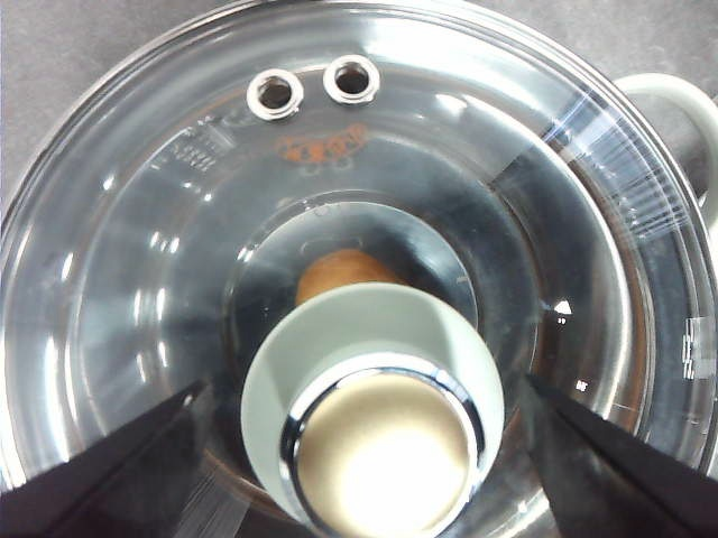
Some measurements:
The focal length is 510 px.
> So how far is the spot at pixel x=578, y=417 from the spot at pixel x=114, y=120 (m)? Just the number.
0.146
> Which has more distance from the camera: the spot at pixel x=114, y=120 or the spot at pixel x=164, y=222?
spot at pixel x=164, y=222
> The spot at pixel x=17, y=117 is how far from the camera (m)? Just the number.
0.285
> Which sits closer to the camera, the spot at pixel x=691, y=70 or the spot at pixel x=578, y=417, in this frame?
spot at pixel x=578, y=417
> What's the range from the camera to the spot at pixel x=341, y=193 (m)? Just the number.
0.253
> What is the distance between the camera and the spot at pixel x=35, y=70 (m)? Just the number.
0.284
